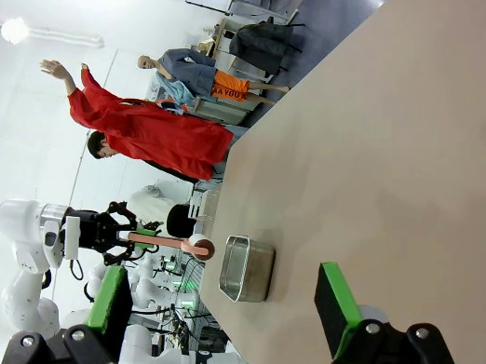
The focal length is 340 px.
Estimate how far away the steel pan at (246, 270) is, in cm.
62.0
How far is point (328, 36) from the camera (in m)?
2.508
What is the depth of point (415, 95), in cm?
32.1
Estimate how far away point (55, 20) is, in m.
3.737
